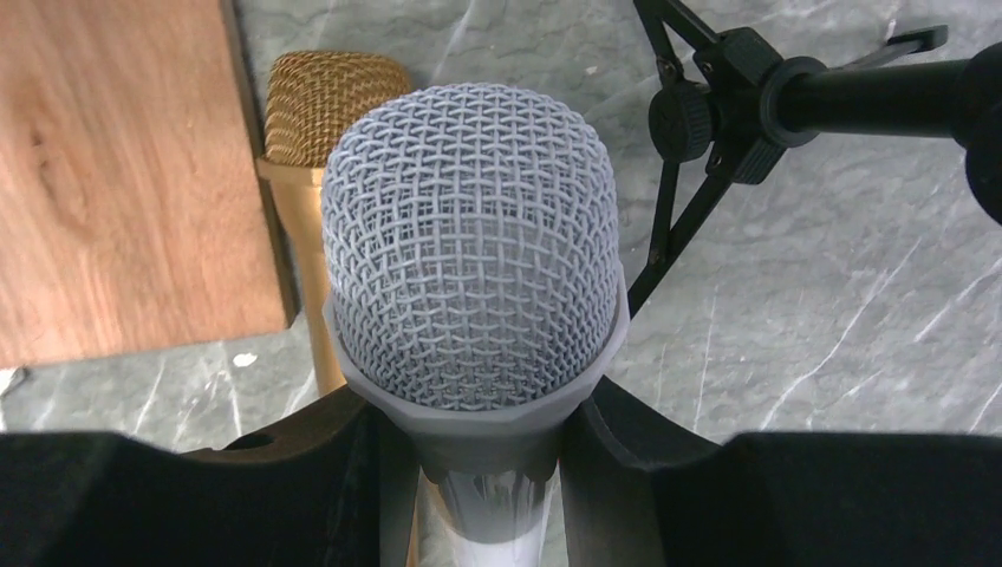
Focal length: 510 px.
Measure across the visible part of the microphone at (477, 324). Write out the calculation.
Physical size: about 5.0 cm
Opposite edges: (334, 329), (629, 319)
Size in the image = sqrt((629 - 334)^2 + (329 - 319)^2) = 295 px
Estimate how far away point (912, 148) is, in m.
0.23
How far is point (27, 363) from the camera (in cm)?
17.0
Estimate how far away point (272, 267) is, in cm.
17.7
